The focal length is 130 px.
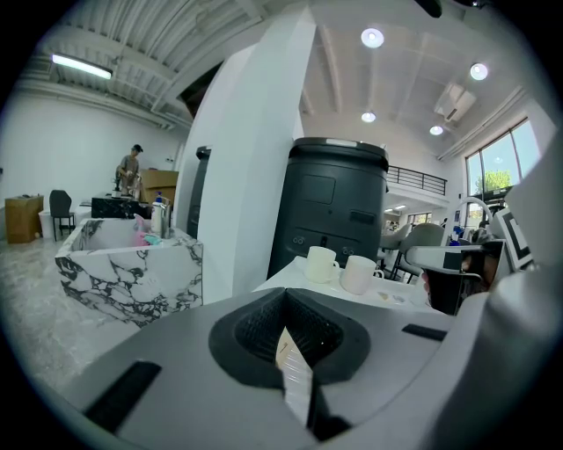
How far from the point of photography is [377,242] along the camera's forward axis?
21.71 inches

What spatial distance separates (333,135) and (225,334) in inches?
206.98

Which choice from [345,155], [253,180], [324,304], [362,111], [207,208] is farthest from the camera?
[362,111]

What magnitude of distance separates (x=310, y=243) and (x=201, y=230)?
461 millimetres

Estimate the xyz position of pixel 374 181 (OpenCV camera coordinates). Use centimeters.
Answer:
(41.2, -19.0, 52.6)

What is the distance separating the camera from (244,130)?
0.36m

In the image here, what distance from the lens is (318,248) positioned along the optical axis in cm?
40.5

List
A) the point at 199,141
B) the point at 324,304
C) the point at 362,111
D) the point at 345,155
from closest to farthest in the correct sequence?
the point at 324,304
the point at 345,155
the point at 199,141
the point at 362,111

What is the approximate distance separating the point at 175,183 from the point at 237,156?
136.6 centimetres

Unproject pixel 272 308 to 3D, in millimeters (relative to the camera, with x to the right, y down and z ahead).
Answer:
(-9, 62, 86)

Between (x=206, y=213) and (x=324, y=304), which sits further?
(x=206, y=213)

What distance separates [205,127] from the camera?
939 mm

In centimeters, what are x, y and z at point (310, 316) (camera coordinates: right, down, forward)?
(1.6, 5.9, 7.2)

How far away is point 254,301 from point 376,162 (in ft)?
2.28

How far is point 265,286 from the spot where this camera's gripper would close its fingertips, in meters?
0.20

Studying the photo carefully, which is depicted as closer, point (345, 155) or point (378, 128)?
point (345, 155)

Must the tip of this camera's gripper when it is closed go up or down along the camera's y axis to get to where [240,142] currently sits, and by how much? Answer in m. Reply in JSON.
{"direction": "up", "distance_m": 0.306}

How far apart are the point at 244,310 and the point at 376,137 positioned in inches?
225.76

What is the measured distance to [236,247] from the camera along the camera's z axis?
0.38 metres

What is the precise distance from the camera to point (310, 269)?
38.2 centimetres

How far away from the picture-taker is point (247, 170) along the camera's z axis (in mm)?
358

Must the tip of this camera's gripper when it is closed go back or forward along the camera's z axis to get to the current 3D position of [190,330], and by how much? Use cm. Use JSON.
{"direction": "back", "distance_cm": 6.8}

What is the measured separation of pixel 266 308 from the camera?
0.261 feet

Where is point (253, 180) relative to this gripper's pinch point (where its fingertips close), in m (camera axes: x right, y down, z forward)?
(-0.101, -0.183, 0.281)

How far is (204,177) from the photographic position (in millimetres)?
828

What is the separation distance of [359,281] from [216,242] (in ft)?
1.50

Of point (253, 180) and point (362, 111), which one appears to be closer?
point (253, 180)
